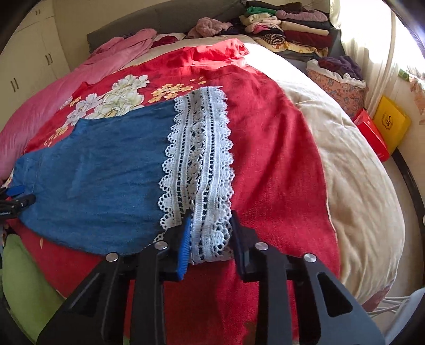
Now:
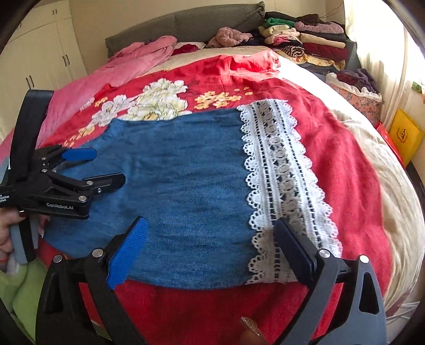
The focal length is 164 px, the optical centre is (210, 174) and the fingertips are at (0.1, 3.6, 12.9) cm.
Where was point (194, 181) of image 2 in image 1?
[124, 168]
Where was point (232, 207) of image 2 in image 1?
[146, 190]
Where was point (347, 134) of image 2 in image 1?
[291, 114]
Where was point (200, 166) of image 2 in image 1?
[131, 155]
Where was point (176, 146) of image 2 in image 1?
[118, 139]
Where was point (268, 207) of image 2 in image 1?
[176, 190]
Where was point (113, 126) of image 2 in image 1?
[79, 126]
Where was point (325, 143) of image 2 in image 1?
[260, 124]
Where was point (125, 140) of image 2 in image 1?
[86, 137]
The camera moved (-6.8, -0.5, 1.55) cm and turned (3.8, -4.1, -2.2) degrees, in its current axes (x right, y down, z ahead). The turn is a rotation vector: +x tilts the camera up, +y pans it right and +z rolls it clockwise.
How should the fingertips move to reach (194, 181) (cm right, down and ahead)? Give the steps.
In image 1: (124, 168)
Lens distortion: too large to triangulate
Estimated depth ≈ 15.4 cm
Right of the camera = (x - centre x) * depth / focal length = (194 - 210) * 15.4 / 164 = -1.5 cm
Down from the camera = (y - centre y) * depth / focal length = (181 - 174) * 15.4 / 164 = 0.7 cm
From the fingertips = (right, down, depth) - fingertips = (-1.5, 0.7, 15.4) - (0.1, 3.6, 12.9) = (-1.6, -2.9, 2.5) cm
Between the fingers? no
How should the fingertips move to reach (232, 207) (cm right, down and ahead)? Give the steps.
In image 1: (146, 190)
Lens distortion: small
With the camera's turn undone = (146, 190) rotated by (-3.8, 4.1, 2.2) degrees = (158, 198)
Disparity in x = 158 - 232 = -74 px
Pixels from centre = 158 - 210 = -52 px
Depth = (focal length * move right - pixels from centre * move ahead) / disparity = (164 * (-6.8) - (-52) * 1.55) / (-74) = (-1115.2 - (-80.6)) / (-74) = -1034.6 / (-74) = 14.0 cm
Right of the camera = (x - centre x) * depth / focal length = (232 - 210) * 14.0 / 164 = 1.9 cm
Down from the camera = (y - centre y) * depth / focal length = (207 - 174) * 14.0 / 164 = 2.8 cm
From the fingertips = (right, down, depth) - fingertips = (1.9, 2.8, 14.0) - (0.1, 3.6, 12.9) = (1.8, -0.8, 1.1) cm
Between the fingers? maybe
